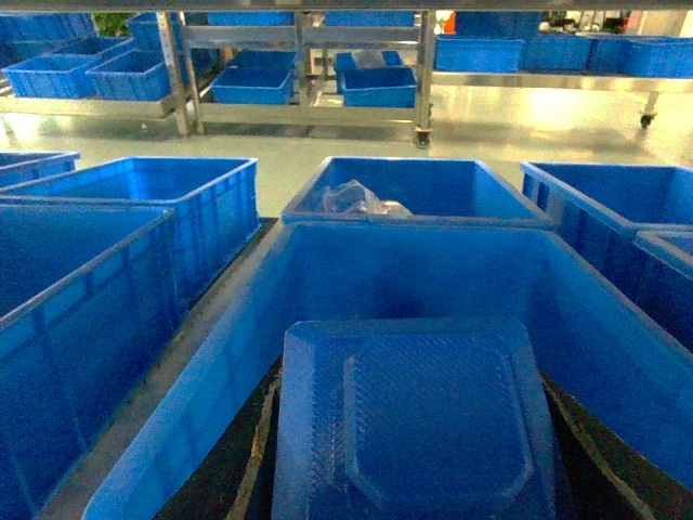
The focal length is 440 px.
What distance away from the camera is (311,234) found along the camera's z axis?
1.769ft

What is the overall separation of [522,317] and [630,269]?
0.146 m

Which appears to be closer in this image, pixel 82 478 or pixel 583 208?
pixel 82 478

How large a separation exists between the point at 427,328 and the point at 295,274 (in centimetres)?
44.7

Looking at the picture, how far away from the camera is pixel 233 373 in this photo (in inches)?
12.15

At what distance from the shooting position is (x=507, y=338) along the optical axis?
74 mm

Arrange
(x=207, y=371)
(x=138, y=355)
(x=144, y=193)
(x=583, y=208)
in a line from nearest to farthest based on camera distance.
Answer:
(x=207, y=371) < (x=138, y=355) < (x=583, y=208) < (x=144, y=193)

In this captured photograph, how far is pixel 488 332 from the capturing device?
7.4cm

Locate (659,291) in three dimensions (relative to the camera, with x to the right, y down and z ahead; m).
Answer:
(0.335, 0.023, 0.479)

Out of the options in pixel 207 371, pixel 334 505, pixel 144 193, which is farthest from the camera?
pixel 144 193

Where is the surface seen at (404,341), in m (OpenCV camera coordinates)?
(0.008, 0.012, 0.071)

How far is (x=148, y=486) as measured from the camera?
0.644 ft

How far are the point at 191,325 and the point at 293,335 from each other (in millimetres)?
599

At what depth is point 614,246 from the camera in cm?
57.0

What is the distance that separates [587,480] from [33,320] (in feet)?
1.281

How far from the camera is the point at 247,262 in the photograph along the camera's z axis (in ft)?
2.781

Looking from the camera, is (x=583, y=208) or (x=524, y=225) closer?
(x=524, y=225)

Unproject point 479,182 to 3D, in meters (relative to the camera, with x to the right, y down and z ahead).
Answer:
(0.252, -0.181, 0.894)

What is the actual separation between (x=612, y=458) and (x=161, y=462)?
20.4cm

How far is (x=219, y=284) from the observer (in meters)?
0.757

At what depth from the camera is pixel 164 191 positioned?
3.316 feet

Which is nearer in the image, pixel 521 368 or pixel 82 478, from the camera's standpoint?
pixel 521 368

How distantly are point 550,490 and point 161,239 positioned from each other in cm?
55.8
